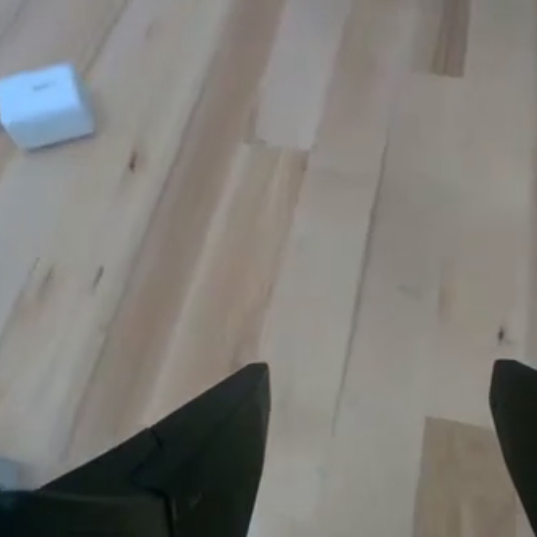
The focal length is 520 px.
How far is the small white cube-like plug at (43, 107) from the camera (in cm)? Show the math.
Actual span: about 4.2 cm
Endpoints: (34, 71), (52, 143)
Span in the image = sqrt((52 - 34)^2 + (143 - 71)^2) = 74 px
Distance from the camera = focal length * actual span / span in the image = 520 * 4.2 / 74 = 29.5 cm
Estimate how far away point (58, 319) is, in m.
0.27
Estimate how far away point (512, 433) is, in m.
0.10
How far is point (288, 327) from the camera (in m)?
0.27
